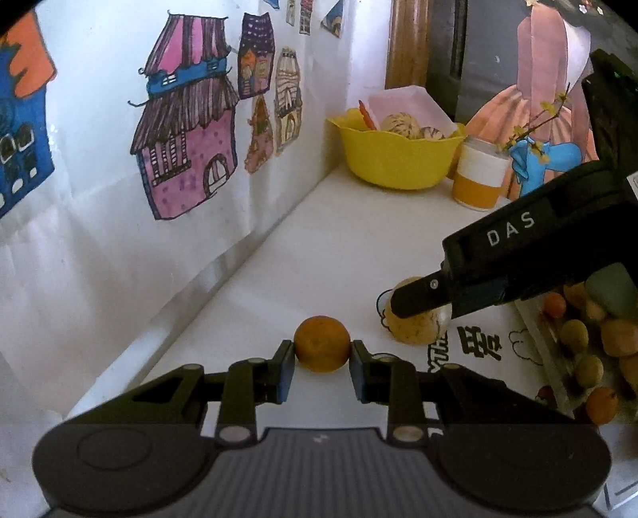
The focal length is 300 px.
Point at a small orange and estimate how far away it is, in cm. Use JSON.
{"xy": [322, 340], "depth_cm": 14.9}
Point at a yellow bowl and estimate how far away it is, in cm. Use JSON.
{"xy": [384, 159], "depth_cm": 37.2}
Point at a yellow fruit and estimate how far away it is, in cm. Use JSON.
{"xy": [570, 331], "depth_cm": 17.8}
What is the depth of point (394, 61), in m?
0.42
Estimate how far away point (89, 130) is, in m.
0.08
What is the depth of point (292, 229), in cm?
30.5
